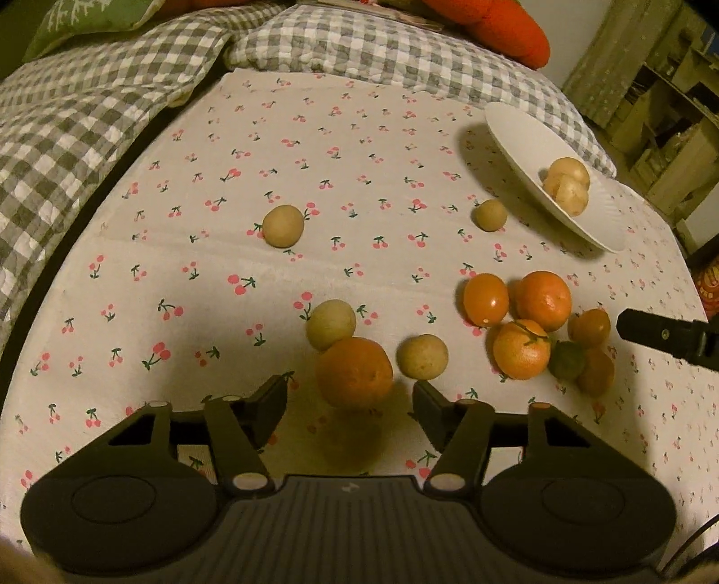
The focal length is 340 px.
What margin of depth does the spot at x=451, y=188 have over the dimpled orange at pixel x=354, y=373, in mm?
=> I'd say 135 mm.
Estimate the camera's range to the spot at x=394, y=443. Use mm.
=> It's roughly 169 mm from the lens.
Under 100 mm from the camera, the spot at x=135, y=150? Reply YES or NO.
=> NO
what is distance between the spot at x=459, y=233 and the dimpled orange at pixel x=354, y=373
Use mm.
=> Somewhere around 164 mm.
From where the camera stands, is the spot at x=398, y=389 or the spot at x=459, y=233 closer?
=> The spot at x=398, y=389 is closest.
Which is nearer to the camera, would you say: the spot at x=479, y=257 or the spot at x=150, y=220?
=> The spot at x=150, y=220 is closer.
